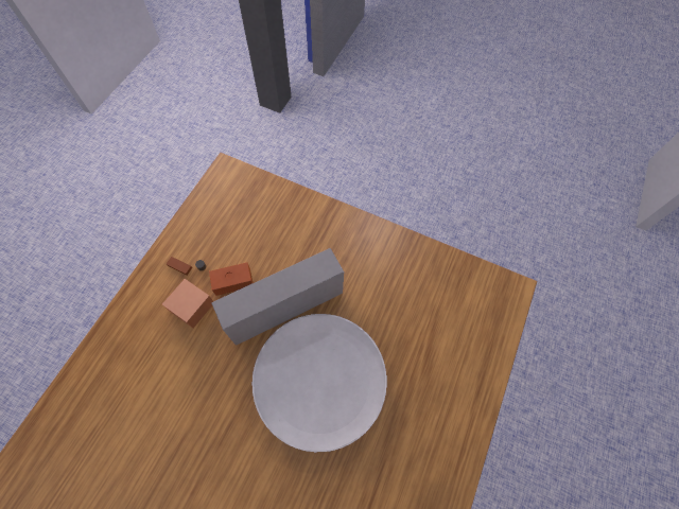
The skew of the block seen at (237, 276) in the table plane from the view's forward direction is 73 degrees.
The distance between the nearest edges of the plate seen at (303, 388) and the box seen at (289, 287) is 1.3 centimeters.
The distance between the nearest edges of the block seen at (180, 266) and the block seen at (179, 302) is 2.6 centimeters.
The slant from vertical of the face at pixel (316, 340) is 90 degrees.
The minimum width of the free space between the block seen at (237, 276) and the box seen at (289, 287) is 4.1 centimeters.
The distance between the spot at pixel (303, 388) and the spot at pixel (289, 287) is 18.5 centimeters.
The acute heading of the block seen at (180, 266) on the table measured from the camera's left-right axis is 26 degrees.
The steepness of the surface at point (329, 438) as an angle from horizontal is 24 degrees.
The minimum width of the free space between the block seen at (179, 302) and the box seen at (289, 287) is 4.1 centimeters.
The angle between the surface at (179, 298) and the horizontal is 0 degrees.
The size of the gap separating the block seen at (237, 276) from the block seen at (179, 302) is 1.2 centimeters.
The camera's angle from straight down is 25 degrees.
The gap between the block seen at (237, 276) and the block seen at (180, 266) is 4.8 centimeters.
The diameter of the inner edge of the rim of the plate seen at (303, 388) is 22.9 centimeters.
